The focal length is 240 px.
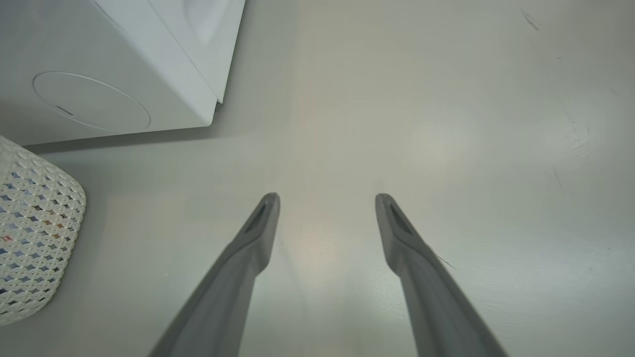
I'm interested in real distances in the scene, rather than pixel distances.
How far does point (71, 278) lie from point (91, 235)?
0.056m

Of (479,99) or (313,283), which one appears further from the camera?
(479,99)

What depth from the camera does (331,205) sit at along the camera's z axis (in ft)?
0.917

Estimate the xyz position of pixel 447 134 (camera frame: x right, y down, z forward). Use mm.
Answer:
(162, -75, 295)

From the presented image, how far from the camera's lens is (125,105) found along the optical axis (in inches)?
10.36

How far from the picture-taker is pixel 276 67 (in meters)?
0.369

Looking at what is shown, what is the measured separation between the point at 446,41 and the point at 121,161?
50.1 centimetres

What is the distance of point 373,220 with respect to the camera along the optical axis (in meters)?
0.268

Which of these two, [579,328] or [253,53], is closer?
[579,328]

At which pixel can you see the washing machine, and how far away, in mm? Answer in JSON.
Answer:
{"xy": [99, 74], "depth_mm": 221}

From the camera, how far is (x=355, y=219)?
10.63 inches

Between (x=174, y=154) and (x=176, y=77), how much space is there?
11.6cm

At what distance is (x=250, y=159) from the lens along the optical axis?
314mm

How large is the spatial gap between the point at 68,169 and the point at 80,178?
0.031m

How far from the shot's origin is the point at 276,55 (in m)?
0.378

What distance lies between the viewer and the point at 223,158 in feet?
1.050

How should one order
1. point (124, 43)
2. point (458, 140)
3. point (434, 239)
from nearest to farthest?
point (124, 43), point (434, 239), point (458, 140)

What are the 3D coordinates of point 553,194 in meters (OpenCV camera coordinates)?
(0.260, -0.001, 0.253)
